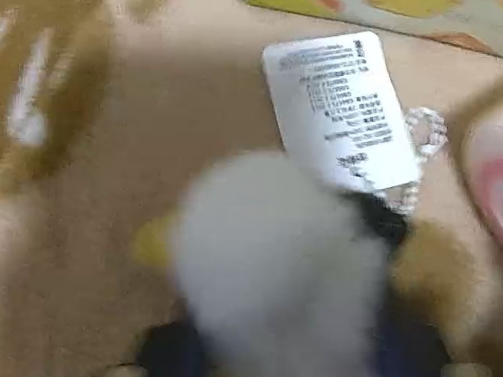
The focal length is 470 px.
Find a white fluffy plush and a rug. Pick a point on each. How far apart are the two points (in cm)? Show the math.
White fluffy plush: pixel (292, 309), depth ≈ 9.6 cm
Rug: pixel (29, 54), depth ≈ 14.2 cm
Difference across the image ≈ 11.4 cm
Depth difference = 14.2 - 9.6 = 4.6 cm
Straight-line distance = √(difference across the image² + depth difference²) = √(11.4² + 4.6²) = 12.3 cm
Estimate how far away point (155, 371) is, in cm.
8.3
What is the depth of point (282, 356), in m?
0.10
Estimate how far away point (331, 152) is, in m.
0.14
